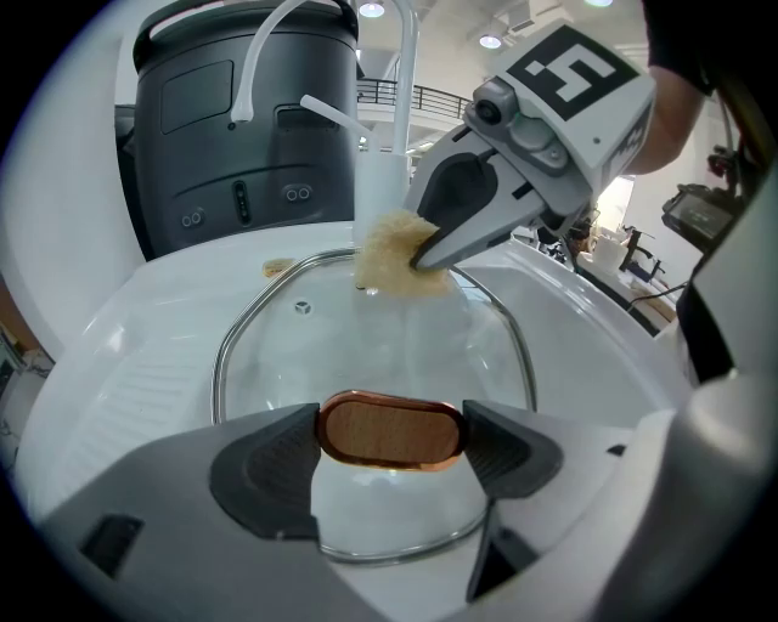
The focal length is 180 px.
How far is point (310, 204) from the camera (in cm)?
35.2
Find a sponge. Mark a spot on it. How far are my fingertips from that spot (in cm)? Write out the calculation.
Where the fingertips would meet: pixel (403, 394), depth: about 11.0 cm
Sponge: pixel (392, 253), depth: about 12.6 cm
Forward = object depth - fingertip depth = 12.6 - 11.0 = 1.6 cm
Right of the fingertips: about -0.7 cm
Down from the fingertips: about -9.5 cm
Total distance = sqrt(forward^2 + right^2 + down^2) = sqrt(1.6^2 + (-0.7)^2 + (-9.5)^2) = 9.7 cm
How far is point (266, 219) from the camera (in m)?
0.323
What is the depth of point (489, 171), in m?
0.096
